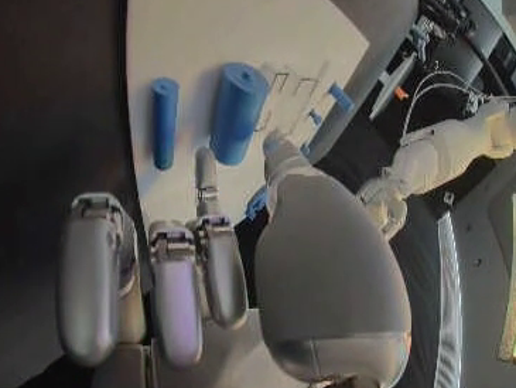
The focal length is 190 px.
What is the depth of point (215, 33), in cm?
9.6
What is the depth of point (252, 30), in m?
0.111
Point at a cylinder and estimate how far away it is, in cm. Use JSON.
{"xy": [242, 92], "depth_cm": 10.9}
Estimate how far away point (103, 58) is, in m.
0.064
